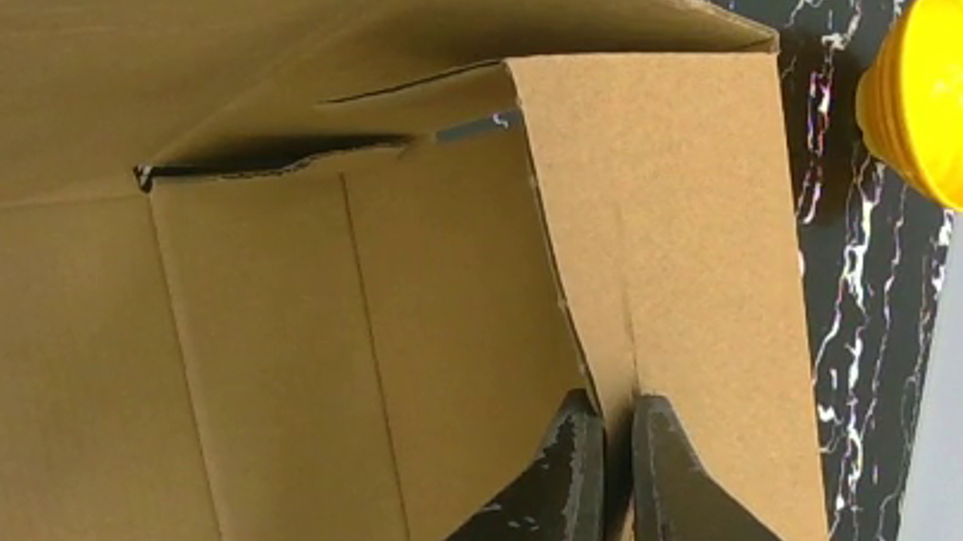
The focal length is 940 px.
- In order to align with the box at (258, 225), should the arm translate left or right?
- left
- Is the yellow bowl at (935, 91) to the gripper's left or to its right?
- right
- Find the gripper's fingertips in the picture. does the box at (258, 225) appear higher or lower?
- higher
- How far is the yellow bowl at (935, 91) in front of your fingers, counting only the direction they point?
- approximately 0.354 m
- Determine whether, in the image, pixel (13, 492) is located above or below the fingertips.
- below
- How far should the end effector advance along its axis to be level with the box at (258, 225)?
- approximately 0.118 m
